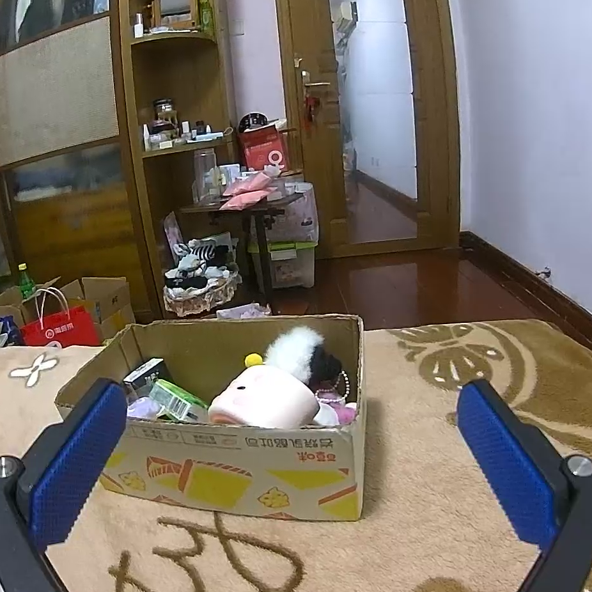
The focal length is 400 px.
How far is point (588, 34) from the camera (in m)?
0.85
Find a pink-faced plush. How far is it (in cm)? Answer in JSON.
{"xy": [263, 396], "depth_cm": 25.4}
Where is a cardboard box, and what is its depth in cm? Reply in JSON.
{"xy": [253, 471], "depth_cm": 24.7}
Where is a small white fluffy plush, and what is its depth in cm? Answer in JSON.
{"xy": [288, 353], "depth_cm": 33.0}
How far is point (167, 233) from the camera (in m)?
1.54
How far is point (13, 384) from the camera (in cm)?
46.9
